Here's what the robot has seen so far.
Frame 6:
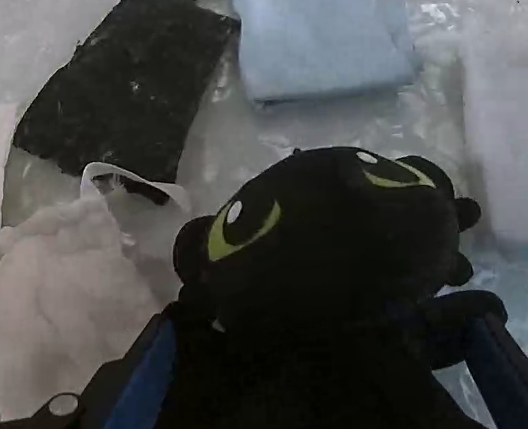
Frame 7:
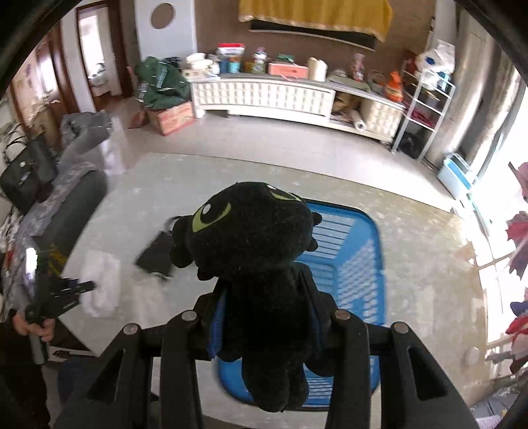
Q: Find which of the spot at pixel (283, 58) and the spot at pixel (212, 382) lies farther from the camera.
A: The spot at pixel (283, 58)
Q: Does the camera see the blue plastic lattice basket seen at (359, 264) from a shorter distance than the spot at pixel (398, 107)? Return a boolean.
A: True
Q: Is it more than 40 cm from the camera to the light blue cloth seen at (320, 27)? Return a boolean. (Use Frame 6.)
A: False
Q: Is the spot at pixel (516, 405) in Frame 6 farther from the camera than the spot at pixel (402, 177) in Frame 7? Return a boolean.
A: False
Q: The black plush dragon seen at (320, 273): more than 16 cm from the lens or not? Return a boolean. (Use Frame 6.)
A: False
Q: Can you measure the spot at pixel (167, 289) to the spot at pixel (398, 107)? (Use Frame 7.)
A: ~173.7 cm
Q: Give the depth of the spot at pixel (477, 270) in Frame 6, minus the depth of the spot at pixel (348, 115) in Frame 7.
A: -127.8 cm
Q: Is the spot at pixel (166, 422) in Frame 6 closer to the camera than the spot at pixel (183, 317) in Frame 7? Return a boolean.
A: False
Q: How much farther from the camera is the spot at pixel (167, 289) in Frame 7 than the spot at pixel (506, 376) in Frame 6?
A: 24.4 cm
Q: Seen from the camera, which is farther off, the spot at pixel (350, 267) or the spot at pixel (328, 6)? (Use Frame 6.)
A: The spot at pixel (328, 6)
